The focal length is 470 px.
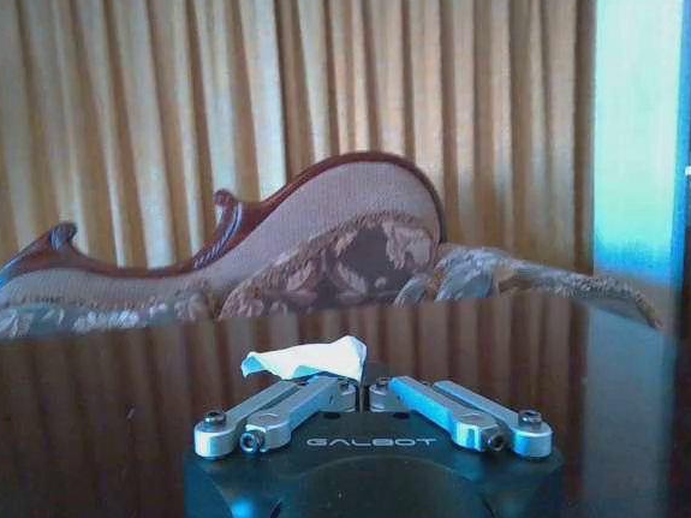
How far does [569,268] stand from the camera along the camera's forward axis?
96.68 inches

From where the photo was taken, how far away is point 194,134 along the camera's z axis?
2.12 m

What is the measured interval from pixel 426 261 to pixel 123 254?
56.71 inches

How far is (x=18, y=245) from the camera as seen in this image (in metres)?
2.08

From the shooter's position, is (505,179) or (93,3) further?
(505,179)

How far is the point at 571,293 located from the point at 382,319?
1.953 ft

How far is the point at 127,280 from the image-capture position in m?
1.63

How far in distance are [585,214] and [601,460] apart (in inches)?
96.44

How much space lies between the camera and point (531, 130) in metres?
2.39

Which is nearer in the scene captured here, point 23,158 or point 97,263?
point 97,263

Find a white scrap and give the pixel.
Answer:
(303, 358)

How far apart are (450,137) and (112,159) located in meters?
1.59

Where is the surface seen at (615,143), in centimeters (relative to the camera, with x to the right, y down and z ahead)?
(106.6, -45.6, 187.4)

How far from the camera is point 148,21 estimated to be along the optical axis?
2.04 m

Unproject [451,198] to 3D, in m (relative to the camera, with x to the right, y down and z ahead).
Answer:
(0.528, -0.301, 2.367)

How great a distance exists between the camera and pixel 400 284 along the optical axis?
4.801 ft

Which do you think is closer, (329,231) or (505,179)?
(329,231)

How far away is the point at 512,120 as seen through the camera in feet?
7.74
